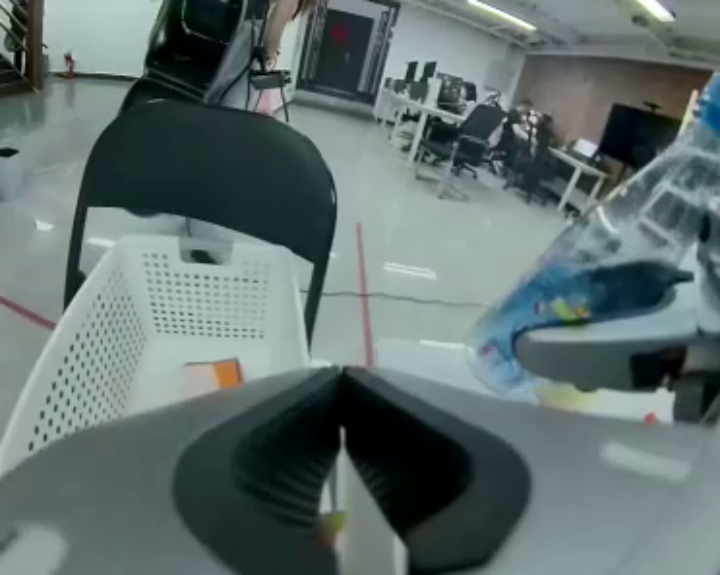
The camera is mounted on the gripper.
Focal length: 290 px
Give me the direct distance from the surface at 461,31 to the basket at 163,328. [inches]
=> Approximately 243.5 in
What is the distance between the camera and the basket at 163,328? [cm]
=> Approximately 44.6 cm
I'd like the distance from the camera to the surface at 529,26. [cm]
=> Approximately 310.5 cm
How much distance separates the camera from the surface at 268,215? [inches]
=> Approximately 15.9 in
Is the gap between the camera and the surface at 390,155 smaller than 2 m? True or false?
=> False
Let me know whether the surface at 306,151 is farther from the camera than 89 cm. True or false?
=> False
